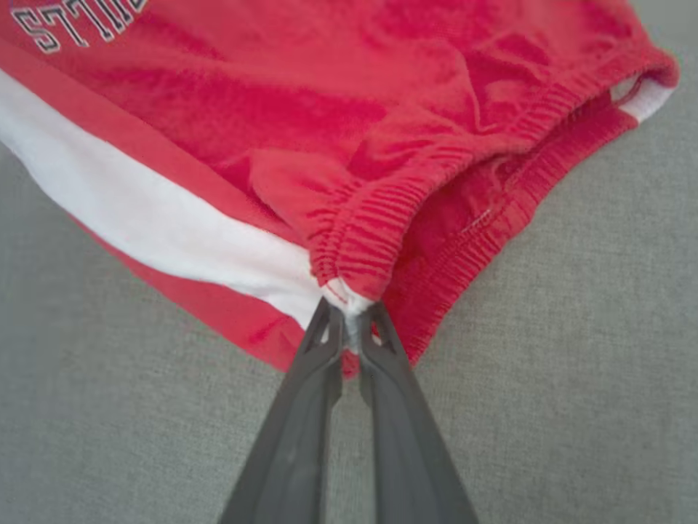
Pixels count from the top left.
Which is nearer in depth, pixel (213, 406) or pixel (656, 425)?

pixel (656, 425)

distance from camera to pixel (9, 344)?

18.9 cm

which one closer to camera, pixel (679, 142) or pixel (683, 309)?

pixel (683, 309)

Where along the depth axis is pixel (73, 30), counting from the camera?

16.7 cm

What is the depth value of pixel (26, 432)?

17.4 cm

